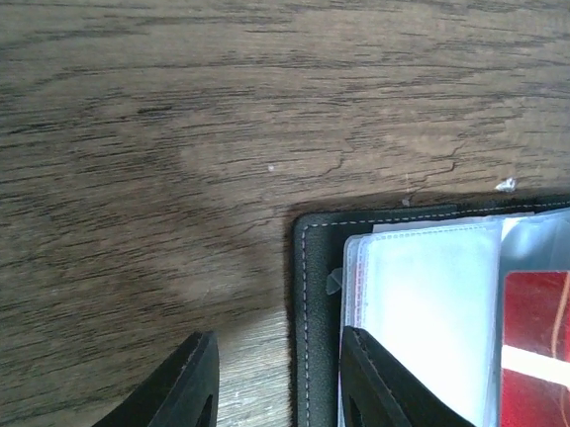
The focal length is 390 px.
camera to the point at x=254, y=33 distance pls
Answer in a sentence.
That's 9.9 centimeters.

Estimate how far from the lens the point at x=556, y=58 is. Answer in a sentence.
The depth is 14.9 centimeters.

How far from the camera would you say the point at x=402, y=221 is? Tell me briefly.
Depth: 12.0 centimeters.

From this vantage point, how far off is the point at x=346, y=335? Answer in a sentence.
It's about 8.9 centimeters away.

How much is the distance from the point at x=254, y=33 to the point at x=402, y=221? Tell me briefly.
6.9 centimeters

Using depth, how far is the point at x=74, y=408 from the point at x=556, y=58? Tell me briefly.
Somewhere around 19.6 centimeters.

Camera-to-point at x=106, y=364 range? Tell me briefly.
Close to 9.2 centimeters.

